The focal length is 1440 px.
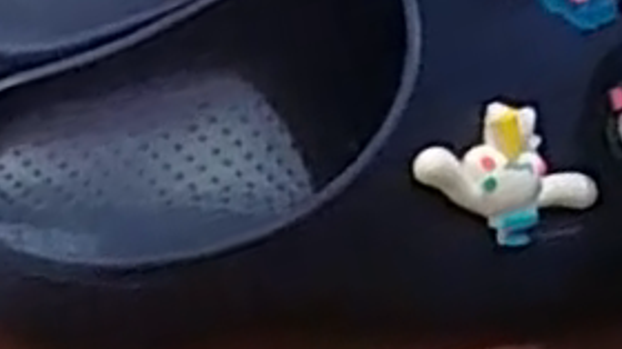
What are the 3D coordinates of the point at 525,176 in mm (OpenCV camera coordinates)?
(62, 1, 424)

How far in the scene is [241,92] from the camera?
46.3cm

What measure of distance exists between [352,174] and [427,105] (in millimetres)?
30

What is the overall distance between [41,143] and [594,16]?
17.8 cm

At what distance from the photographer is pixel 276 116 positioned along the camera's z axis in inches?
18.31

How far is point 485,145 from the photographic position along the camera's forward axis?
0.42 metres

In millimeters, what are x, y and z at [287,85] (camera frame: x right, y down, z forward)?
(-8, -28, 462)

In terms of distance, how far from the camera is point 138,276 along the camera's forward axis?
40.6 centimetres

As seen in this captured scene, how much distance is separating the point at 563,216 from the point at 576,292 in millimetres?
40

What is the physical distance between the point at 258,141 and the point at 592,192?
0.10m

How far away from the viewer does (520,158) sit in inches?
16.65

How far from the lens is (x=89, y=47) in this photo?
0.45 metres

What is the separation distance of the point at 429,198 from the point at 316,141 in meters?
0.06

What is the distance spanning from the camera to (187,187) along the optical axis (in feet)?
1.50

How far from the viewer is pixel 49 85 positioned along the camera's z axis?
44.8 cm

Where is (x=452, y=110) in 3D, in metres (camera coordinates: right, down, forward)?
(0.040, -0.018, 0.415)

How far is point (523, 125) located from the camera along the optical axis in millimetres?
424

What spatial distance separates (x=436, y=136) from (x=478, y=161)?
15 millimetres
